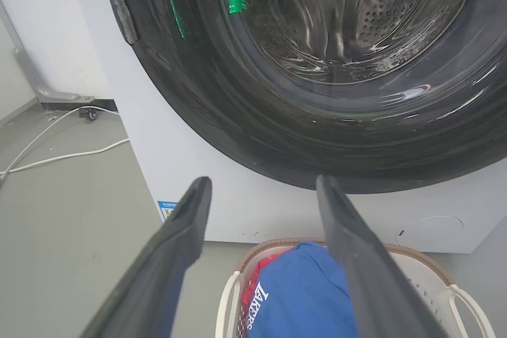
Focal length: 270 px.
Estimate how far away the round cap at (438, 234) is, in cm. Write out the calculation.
Physical size ≈ 11.7 cm
Endpoints: (398, 234), (462, 234)
Size in pixels = 462 − 398 = 64 px
Distance = focal length × physical size ÷ size in pixels = 270 × 11.7 ÷ 64 = 49.4 cm
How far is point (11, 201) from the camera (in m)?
0.684
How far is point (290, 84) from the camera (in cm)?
34.3
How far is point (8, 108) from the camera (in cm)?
87.4
